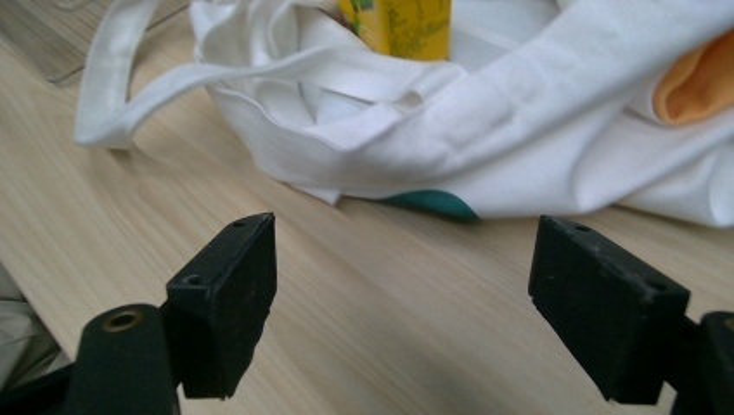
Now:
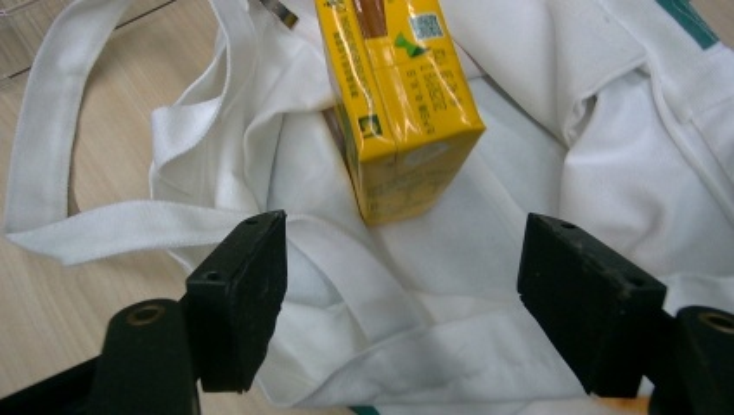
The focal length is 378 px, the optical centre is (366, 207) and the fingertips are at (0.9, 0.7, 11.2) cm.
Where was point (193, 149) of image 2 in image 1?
[228, 23]
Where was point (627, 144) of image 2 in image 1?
out of view
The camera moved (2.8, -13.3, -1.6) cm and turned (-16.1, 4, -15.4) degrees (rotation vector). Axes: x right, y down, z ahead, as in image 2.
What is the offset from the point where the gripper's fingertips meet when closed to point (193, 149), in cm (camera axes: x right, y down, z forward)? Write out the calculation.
Same point in image 1: (228, 23)
Lens distortion: small
Without the rotation = (228, 23) rotated by (16.1, -4, 15.4) degrees = (247, -187)
Shift in y = -187 - 149 = -336 px
Pixels from centre = -187 - 207 = -394 px
Depth = (focal length · move down - pixels from centre · move ahead) / shift = (378 · (-13.3) - (-394) · (-1.6)) / (-336) = (-5027.4 - 630.4) / (-336) = -5657.8 / (-336) = 16.8 cm
Right of the camera = (x - centre x) · depth / focal length = (193 - 366) · 16.8 / 378 = -7.7 cm
Down from the camera = (y - centre y) · depth / focal length = (149 - 207) · 16.8 / 378 = -2.6 cm
Offset = (right, down, depth) - fingertips = (-7.7, -2.6, 16.8) - (0.9, 0.7, 11.2) = (-8.6, -3.3, 5.6) cm
Between the fingers? no
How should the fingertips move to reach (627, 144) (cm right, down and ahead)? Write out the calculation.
Same point in image 1: out of view, so can't triangulate
Estimated depth ≈ 19.1 cm
Right of the camera = (x - centre x) · depth / focal length = (627 - 366) · 19.1 / 378 = 13.2 cm
Down from the camera = (y - centre y) · depth / focal length = (144 - 207) · 19.1 / 378 = -3.2 cm
Offset = (right, down, depth) - fingertips = (13.2, -3.2, 19.1) - (0.9, 0.7, 11.2) = (12.3, -3.9, 7.9) cm
Between the fingers? no
